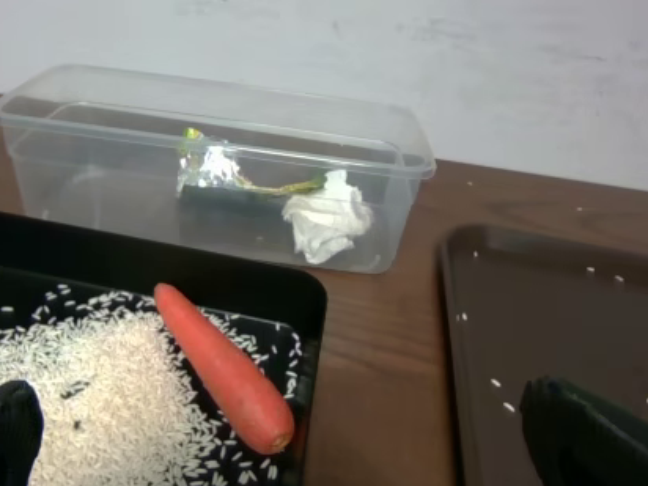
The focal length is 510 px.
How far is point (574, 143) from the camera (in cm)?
58.4
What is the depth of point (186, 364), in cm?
30.4
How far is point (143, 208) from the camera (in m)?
0.387
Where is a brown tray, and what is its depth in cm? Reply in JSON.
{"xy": [568, 320], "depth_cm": 37.9}
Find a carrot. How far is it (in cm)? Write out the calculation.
Position in the image: (250, 401)
Edges: (202, 379), (242, 352)
Size in pixels = sqrt((242 - 202)^2 + (379 - 352)^2) = 48 px
Physical size: about 2.6 cm
Distance = focal length * physical size / size in pixels = 510 * 2.6 / 48 = 27.6 cm
